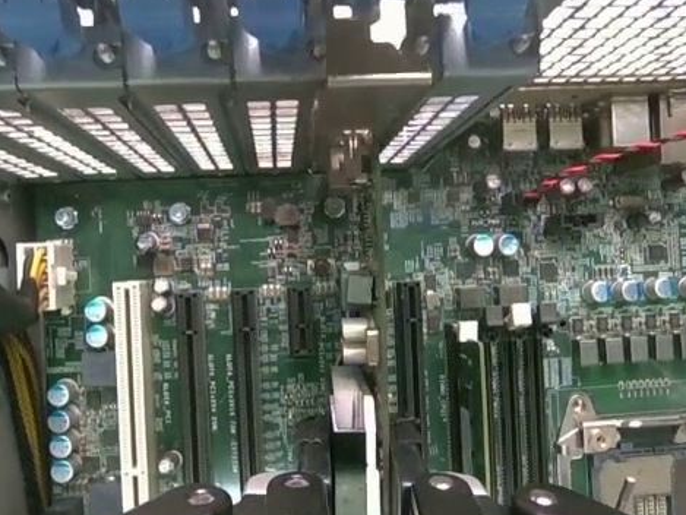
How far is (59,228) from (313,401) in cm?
11.5

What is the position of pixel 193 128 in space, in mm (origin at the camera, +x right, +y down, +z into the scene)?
(-38, -33, 145)

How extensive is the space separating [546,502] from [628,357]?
0.500 feet

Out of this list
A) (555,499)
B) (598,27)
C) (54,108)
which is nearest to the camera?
(555,499)

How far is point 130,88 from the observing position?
11.1 cm

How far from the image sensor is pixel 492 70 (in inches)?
4.56

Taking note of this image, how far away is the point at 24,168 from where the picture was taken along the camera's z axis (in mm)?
182

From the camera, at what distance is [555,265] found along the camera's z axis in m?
0.229

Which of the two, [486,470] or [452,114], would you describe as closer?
[452,114]

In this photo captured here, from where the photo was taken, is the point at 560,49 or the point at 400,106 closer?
the point at 400,106

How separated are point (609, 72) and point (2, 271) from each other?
8.24 inches

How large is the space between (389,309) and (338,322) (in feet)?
0.066

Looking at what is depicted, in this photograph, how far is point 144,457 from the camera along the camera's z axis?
0.197 meters

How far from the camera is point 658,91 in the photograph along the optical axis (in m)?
0.200

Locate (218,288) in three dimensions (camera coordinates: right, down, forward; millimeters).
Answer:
(-47, 12, 215)

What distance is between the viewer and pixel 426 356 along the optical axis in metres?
0.222

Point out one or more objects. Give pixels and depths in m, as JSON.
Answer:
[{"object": "motherboard", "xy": [253, 265], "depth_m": 0.217}, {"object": "gpu", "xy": [351, 448], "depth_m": 0.132}]

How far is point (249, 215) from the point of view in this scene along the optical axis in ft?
0.713
